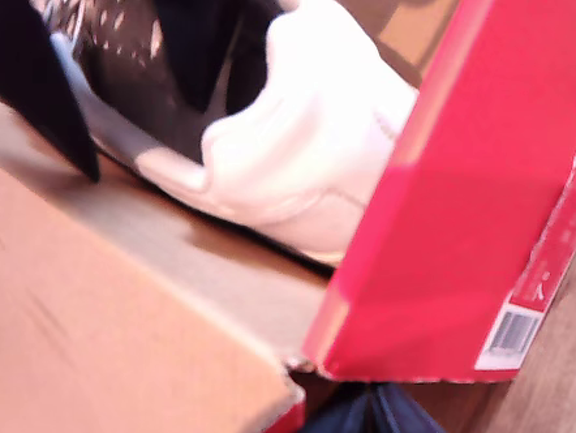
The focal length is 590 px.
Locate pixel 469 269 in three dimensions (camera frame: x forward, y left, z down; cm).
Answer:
(12.1, -3.8, 1.1)

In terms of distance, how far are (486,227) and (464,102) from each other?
33 mm

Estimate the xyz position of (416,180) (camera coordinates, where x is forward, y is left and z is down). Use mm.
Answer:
(95, -21, -6)

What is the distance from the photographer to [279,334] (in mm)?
109

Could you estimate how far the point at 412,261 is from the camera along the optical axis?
0.10 meters

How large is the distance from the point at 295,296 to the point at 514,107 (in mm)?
64

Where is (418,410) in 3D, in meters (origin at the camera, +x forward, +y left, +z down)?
(0.104, -0.024, 0.035)

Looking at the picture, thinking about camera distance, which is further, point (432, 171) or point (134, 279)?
point (134, 279)

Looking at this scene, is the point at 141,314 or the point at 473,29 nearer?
the point at 473,29

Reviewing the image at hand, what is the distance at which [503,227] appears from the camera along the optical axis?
12.5 centimetres

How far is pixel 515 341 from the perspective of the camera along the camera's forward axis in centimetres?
16.1

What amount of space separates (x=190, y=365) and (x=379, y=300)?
0.04m

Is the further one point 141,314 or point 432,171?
point 141,314

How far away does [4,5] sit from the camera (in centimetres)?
13.1

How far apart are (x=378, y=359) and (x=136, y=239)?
0.07 metres

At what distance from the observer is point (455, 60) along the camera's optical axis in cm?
9.4

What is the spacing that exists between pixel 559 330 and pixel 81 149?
0.491 ft

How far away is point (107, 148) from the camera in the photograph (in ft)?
0.58

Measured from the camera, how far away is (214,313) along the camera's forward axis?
113mm

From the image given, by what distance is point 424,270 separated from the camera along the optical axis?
0.355ft

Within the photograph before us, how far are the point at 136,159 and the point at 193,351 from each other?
0.216ft
